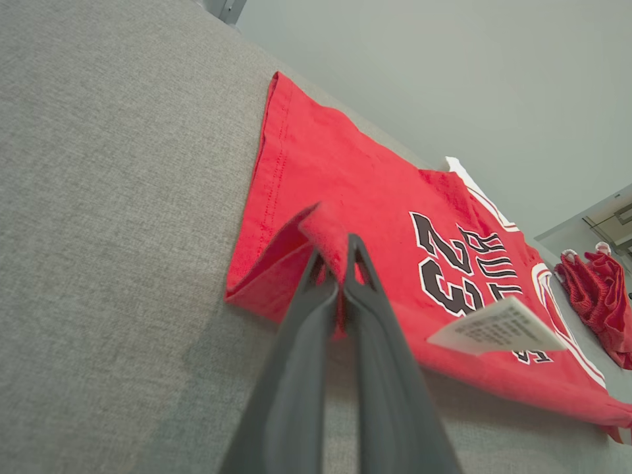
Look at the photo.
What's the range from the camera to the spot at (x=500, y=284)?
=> It's about 29.6 centimetres away.
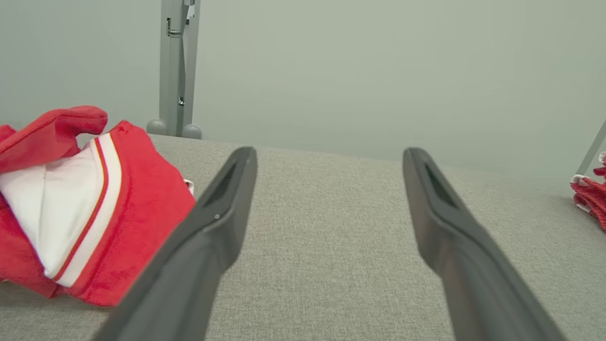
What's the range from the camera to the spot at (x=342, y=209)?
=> It's about 36.2 centimetres away.
